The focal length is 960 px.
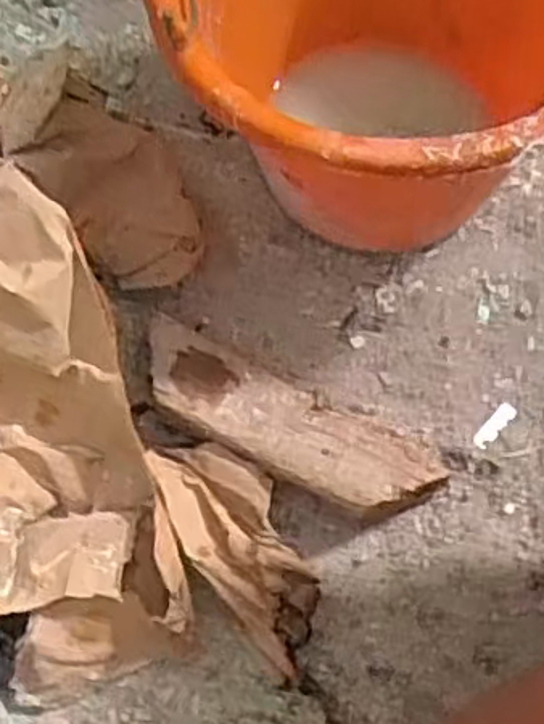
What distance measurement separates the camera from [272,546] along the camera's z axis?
53.9 centimetres

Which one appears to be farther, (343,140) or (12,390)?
(12,390)

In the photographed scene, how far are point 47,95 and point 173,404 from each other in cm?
19.9

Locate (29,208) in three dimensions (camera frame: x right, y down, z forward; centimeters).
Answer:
(-12.1, -7.6, 48.6)

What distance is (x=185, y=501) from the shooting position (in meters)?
0.529

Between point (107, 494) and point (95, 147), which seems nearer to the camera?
point (107, 494)

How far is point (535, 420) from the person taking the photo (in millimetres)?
569

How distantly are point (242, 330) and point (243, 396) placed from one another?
74 millimetres

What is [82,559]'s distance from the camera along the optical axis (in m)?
0.495

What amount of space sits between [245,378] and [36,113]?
20.3 cm

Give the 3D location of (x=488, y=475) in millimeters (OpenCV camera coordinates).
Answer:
(127, 67, 555)

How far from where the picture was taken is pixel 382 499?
51.6 centimetres

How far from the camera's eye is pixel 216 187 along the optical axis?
24.89 inches

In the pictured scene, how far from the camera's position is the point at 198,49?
46.8 centimetres

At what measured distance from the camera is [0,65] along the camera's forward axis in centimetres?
67.2

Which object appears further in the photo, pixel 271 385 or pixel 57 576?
pixel 271 385

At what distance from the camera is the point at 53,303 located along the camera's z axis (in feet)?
1.555

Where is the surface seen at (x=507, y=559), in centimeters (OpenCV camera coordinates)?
(13.5, 11.4, 54.0)

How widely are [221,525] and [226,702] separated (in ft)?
0.317

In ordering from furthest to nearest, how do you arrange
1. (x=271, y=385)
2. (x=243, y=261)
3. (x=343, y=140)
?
(x=243, y=261) > (x=271, y=385) > (x=343, y=140)

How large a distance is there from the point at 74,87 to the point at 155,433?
0.233 m

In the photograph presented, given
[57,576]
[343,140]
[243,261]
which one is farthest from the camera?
[243,261]

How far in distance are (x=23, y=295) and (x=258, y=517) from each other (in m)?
0.176
